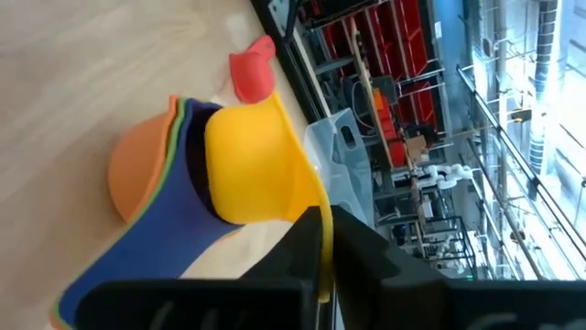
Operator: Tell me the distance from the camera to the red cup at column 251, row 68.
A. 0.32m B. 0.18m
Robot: A
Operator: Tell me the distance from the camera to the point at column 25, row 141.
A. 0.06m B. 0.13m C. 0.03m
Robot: B
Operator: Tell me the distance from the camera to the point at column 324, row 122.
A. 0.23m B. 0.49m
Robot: B
